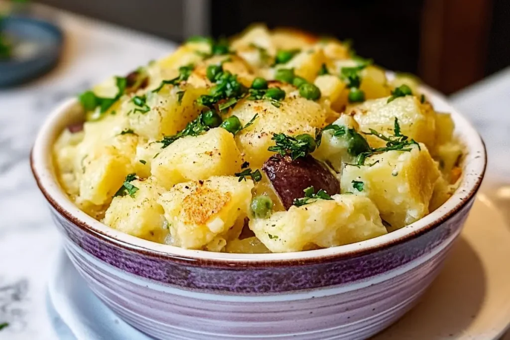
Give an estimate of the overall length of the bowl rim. 0.151 metres
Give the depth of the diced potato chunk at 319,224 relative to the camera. 0.292 metres
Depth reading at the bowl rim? 0.286 metres
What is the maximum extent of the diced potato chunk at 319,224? 0.042 metres
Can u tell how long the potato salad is 0.154 metres
